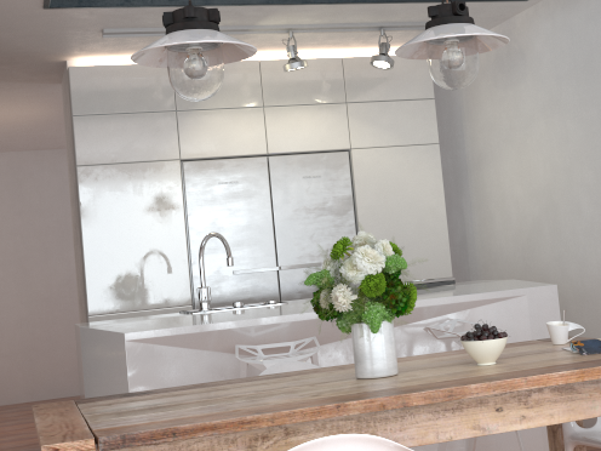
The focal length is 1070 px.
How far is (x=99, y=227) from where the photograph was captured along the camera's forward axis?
6682 millimetres

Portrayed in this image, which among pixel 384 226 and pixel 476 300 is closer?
pixel 476 300

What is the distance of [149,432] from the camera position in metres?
2.63

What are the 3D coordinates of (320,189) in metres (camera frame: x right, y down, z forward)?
(0.13, -0.24, 7.06)

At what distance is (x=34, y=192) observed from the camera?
1109 centimetres

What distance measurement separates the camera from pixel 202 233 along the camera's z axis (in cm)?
685

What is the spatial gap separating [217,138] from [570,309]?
8.02 feet

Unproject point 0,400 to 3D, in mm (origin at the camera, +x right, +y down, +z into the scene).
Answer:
(-2941, 1717, 10894)

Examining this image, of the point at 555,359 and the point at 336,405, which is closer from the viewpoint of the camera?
the point at 336,405

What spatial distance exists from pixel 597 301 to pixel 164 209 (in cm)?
270

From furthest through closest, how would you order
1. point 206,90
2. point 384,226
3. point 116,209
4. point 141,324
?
point 384,226, point 116,209, point 141,324, point 206,90

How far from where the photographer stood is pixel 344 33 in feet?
21.9

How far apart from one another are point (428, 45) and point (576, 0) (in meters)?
2.77

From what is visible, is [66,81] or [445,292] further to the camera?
[66,81]

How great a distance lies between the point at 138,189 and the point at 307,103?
1.23 metres

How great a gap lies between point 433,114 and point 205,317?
9.07ft

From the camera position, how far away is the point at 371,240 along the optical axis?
3287mm

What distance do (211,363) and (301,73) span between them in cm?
270

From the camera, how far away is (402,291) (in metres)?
3.25

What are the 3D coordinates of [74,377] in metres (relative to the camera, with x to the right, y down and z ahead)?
(-2.27, 1.53, 11.08)

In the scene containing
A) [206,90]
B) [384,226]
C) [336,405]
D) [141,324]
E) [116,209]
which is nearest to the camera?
[336,405]

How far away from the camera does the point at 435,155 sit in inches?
286

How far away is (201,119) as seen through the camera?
22.6 feet
